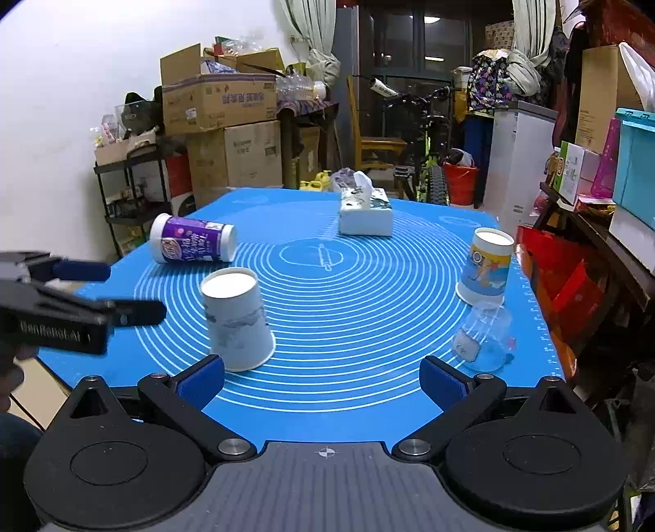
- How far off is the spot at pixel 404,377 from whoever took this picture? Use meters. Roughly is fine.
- It's about 0.27 meters away.
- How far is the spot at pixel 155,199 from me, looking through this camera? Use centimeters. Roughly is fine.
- The spot at pixel 155,199 sits about 122 centimeters away.
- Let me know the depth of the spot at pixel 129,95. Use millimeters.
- Looks like 981 millimeters.
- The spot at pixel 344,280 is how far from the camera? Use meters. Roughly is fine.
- 0.41 meters or so.
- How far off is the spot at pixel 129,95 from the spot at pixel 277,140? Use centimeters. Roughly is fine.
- 79 centimeters
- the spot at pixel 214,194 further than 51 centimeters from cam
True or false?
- true
